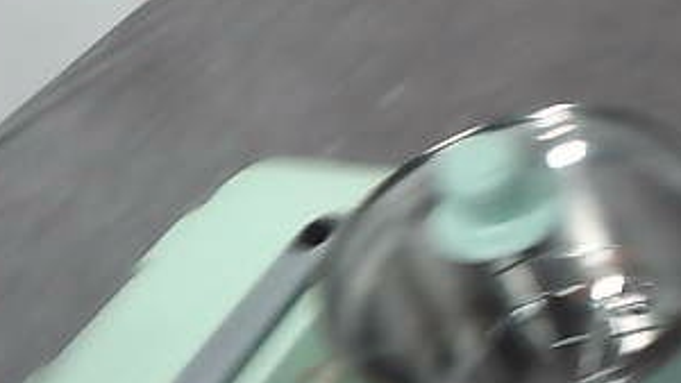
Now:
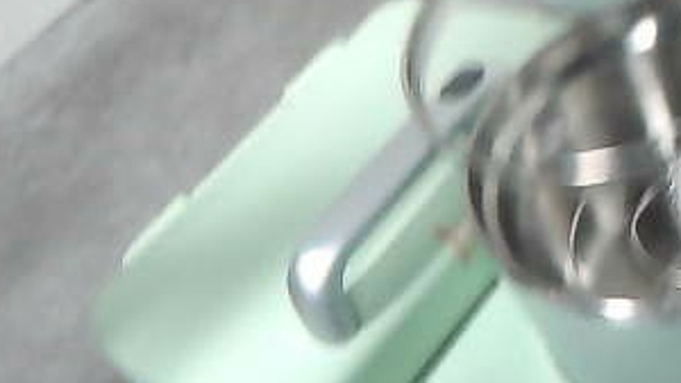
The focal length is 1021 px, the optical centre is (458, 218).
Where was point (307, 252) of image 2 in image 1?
out of view
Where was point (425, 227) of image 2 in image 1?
[291, 371]
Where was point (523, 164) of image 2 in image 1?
[378, 302]
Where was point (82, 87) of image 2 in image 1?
out of view
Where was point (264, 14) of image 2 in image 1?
[118, 192]
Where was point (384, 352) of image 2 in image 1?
out of view
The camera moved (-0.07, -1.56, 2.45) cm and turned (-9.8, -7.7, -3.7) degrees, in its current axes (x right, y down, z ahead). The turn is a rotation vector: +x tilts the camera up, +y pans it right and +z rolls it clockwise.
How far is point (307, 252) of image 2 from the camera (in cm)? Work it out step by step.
Same point in image 1: out of view, so can't triangulate
Estimated depth ≈ 39.6 cm
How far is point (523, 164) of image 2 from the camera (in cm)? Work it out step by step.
Same point in image 1: (378, 302)
Lens distortion: small
With the camera's turn undone = (378, 302) rotated by (9.8, 7.7, 3.7) degrees = (516, 126)
Disparity in y = 126 - 164 = -38 px
Pixels from centre = 126 - 218 = -92 px
Depth = (focal length · move down - pixels from centre · move ahead) / disparity = (1021 · (-1.56) - (-92) · 2.45) / (-38) = (-1592.76 - (-225.4)) / (-38) = -1367.36 / (-38) = 36.0 cm
